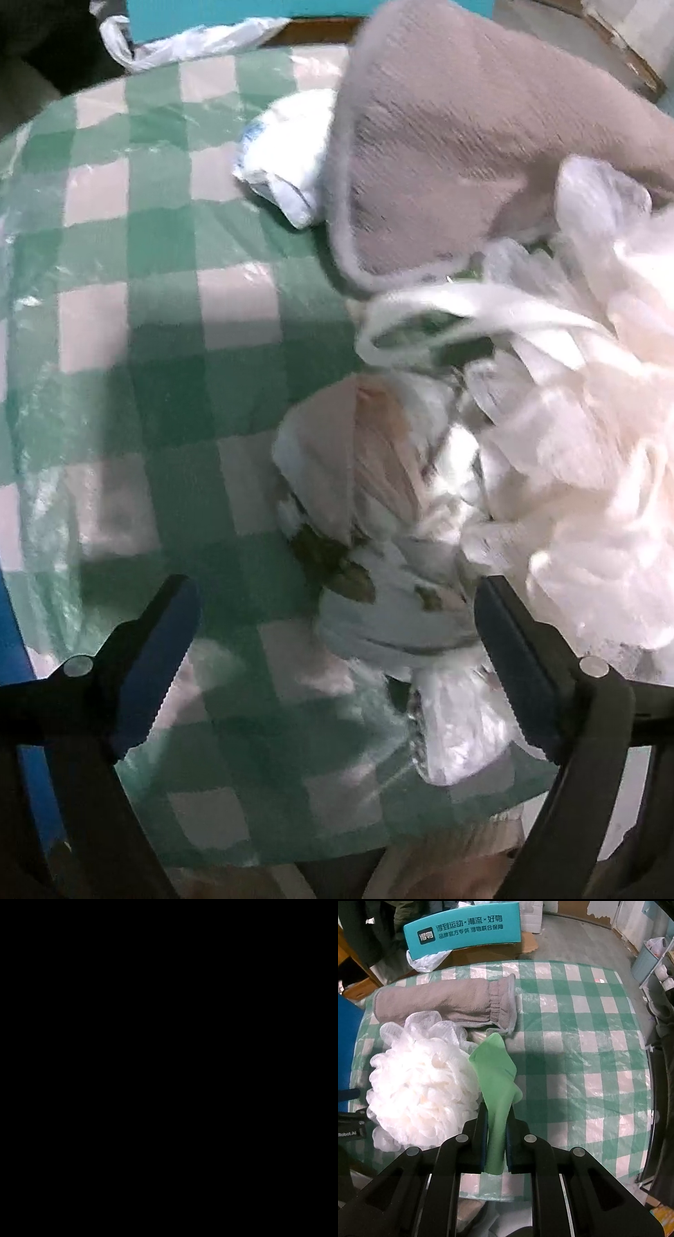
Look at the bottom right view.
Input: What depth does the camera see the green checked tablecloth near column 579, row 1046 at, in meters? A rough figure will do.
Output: 0.23 m
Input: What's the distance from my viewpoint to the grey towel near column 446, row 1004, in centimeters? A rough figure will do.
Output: 17 cm
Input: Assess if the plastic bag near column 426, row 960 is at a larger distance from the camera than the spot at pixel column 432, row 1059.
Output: yep
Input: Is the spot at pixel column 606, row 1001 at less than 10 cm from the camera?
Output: nope
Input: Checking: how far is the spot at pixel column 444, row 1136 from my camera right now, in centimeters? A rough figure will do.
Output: 13 cm
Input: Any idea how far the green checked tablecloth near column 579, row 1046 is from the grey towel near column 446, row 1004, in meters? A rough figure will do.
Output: 0.20 m
